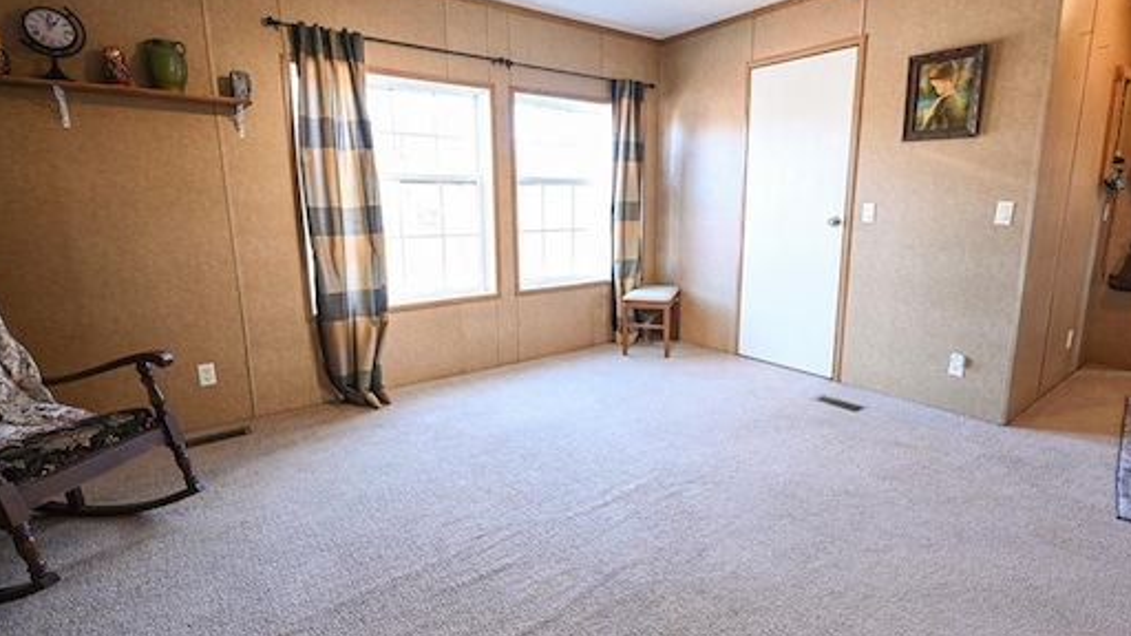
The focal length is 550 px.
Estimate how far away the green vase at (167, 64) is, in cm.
260.5
